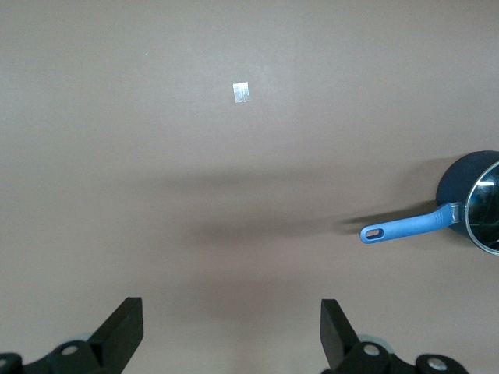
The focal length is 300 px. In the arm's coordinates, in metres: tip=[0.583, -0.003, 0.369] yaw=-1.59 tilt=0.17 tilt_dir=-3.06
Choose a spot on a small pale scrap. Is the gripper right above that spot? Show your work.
Small pale scrap: at (242, 93)
Spot straight below the gripper: (242, 171)
Error right in the image ≈ 0.004 m
Error up in the image ≈ 0.130 m
Image right, in the arm's axes = (cos(yaw), sin(yaw)) = (cos(-1.59), sin(-1.59)) = (-0.019, -1.000)
Image up, in the arm's axes = (-sin(yaw), cos(yaw)) = (1.000, -0.019)
Move = error right × image right + error up × image up = 0.004 × (-0.019, -1.000) + 0.130 × (1.000, -0.019) = (0.130, -0.006) m
New position = tip + move = (0.583, -0.003) + (0.130, -0.006) = (0.713, -0.009) m
Length of the move = √(0.130² + (-0.006)²) = 0.130 m
Lined up (within 0.02 m)? 0.130 ≥ 0.02, so no
